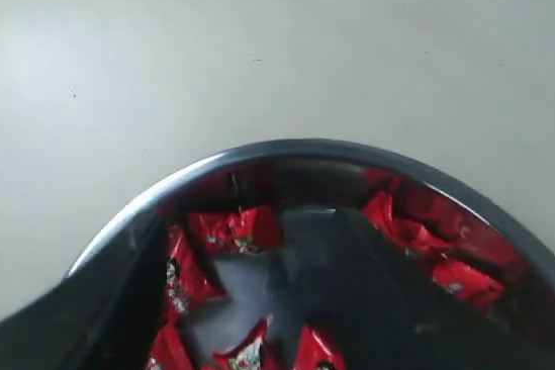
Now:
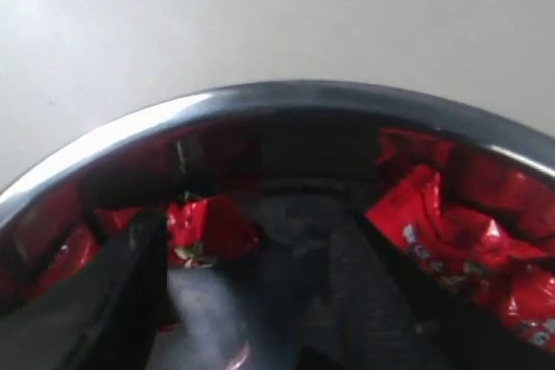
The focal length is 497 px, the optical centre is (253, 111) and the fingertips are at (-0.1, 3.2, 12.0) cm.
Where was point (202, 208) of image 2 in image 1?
[252, 214]
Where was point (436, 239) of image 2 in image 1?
[390, 235]
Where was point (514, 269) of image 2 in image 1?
[434, 254]
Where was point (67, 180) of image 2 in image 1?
[170, 195]
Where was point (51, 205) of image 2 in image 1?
[160, 209]
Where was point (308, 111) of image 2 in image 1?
[317, 157]
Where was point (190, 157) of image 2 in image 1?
[241, 184]
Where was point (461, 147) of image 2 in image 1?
[402, 179]
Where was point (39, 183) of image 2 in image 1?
[154, 196]
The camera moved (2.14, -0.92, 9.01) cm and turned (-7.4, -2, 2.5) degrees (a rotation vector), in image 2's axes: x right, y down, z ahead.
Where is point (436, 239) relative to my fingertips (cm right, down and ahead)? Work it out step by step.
Same point in image 1: (390, 235)
Lens distortion: small
Without the rotation = (390, 235) rotated by (7.4, 2, -2.5) degrees = (409, 163)
Parallax in y = 163 - 239 = -76 px
Pixels from centre = 163 - 111 = 52 px
Depth = (focal length * move down - pixels from centre * move ahead) / parallax = (497 * (-0.92) - 52 * 9.01) / (-76) = (-457.24 - 468.52) / (-76) = -925.76 / (-76) = 12.2 cm
Right of the camera = (x - centre x) * depth / focal length = (436 - 253) * 12.2 / 497 = 4.5 cm
Down from the camera = (y - centre y) * depth / focal length = (239 - 111) * 12.2 / 497 = 3.1 cm
Offset = (right, down, depth) - fingertips = (4.5, 3.1, 12.2) - (-0.1, 3.2, 12.0) = (4.6, -0.1, 0.2) cm
Would the fingertips close on that exact spot? maybe
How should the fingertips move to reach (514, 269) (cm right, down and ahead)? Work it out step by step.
Same point in image 1: (434, 254)
Lens distortion: small
Without the rotation = (434, 254) rotated by (7.4, 2, -2.5) degrees = (453, 180)
Parallax in y = 180 - 269 = -89 px
Pixels from centre = 180 - 111 = 69 px
Depth = (focal length * move down - pixels from centre * move ahead) / parallax = (497 * (-0.92) - 69 * 9.01) / (-89) = (-457.24 - 621.69) / (-89) = -1078.93 / (-89) = 12.1 cm
Right of the camera = (x - centre x) * depth / focal length = (514 - 253) * 12.1 / 497 = 6.4 cm
Down from the camera = (y - centre y) * depth / focal length = (269 - 111) * 12.1 / 497 = 3.8 cm
Offset = (right, down, depth) - fingertips = (6.4, 3.8, 12.1) - (-0.1, 3.2, 12.0) = (6.5, 0.6, 0.1) cm
Would the fingertips close on that exact spot? no
